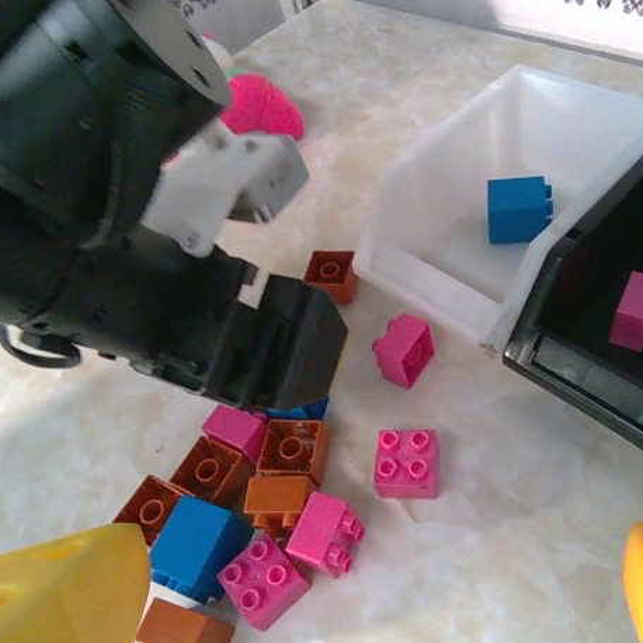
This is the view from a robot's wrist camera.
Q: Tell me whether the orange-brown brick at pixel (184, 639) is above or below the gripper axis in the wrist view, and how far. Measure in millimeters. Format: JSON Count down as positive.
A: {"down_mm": 154}
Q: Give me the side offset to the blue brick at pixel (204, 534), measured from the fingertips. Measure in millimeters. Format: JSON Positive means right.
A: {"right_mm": -89}
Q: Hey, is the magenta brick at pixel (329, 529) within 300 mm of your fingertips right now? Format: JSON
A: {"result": true}
